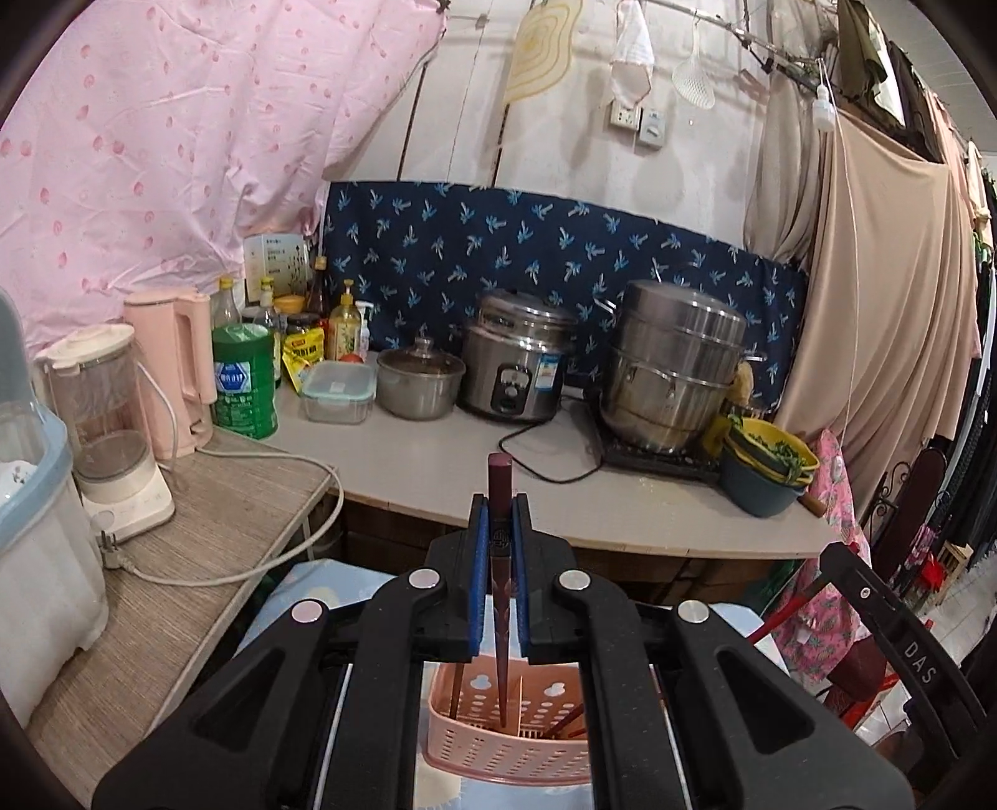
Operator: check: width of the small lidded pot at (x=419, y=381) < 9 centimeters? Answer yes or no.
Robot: no
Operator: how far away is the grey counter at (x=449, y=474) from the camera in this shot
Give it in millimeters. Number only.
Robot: 624
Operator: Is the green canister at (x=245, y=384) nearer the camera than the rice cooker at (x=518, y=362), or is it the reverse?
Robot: green canister
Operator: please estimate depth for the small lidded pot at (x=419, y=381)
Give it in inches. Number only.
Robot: 29.0
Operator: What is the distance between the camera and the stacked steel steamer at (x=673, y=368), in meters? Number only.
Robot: 0.651
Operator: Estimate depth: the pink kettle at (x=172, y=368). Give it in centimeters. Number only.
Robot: 38.2
